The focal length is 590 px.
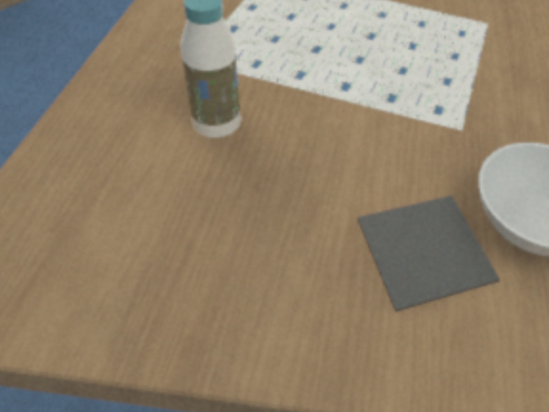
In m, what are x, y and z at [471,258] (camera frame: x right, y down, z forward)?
(0.158, 0.043, 0.463)

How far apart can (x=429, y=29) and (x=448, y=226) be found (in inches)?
11.86

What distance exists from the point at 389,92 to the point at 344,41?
0.102 m

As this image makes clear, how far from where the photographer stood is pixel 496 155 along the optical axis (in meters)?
0.484

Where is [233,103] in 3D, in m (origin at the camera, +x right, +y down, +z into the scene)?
(-0.037, -0.094, 0.543)

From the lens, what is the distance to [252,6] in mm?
705

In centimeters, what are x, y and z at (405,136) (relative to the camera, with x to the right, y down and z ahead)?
(12.6, -6.7, 55.8)

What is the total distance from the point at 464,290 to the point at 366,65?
288 millimetres

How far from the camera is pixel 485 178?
0.479 m

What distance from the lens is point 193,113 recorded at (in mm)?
551

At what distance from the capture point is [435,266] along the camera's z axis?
0.460 meters

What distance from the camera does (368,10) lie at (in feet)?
2.297

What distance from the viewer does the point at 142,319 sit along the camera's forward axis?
45.0cm

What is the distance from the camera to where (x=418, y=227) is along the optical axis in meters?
0.484

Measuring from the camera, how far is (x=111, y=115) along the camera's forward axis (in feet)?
1.919
